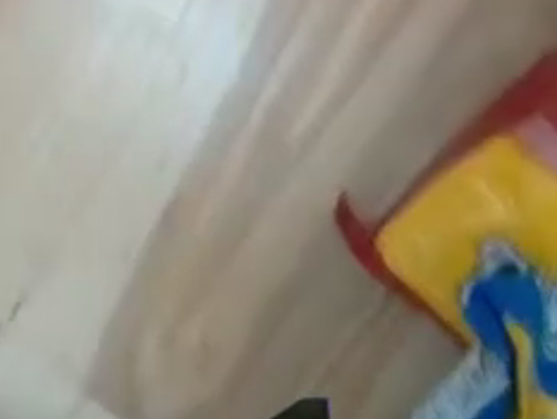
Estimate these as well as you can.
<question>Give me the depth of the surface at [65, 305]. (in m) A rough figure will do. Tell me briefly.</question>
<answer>Close to 0.15 meters.</answer>
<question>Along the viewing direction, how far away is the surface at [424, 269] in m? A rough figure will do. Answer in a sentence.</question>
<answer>Its depth is about 0.13 meters.</answer>
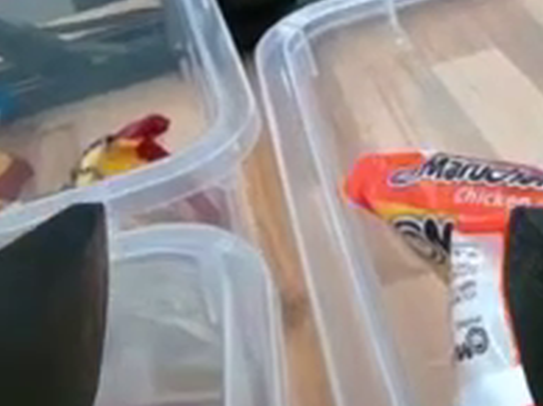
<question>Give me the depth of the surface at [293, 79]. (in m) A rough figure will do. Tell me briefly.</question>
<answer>Close to 0.29 meters.</answer>
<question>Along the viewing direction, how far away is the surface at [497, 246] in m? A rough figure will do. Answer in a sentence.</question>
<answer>Its depth is about 0.20 meters.</answer>
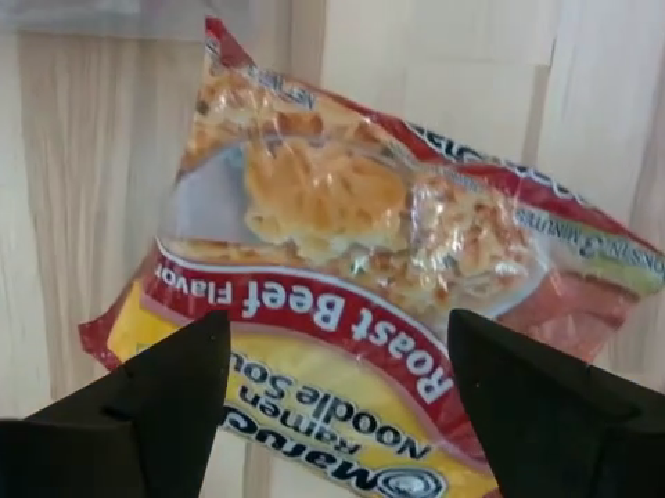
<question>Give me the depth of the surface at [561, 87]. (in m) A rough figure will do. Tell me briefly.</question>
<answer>Close to 0.14 meters.</answer>
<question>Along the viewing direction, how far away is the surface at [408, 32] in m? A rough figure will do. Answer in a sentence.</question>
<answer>Its depth is about 0.13 meters.</answer>
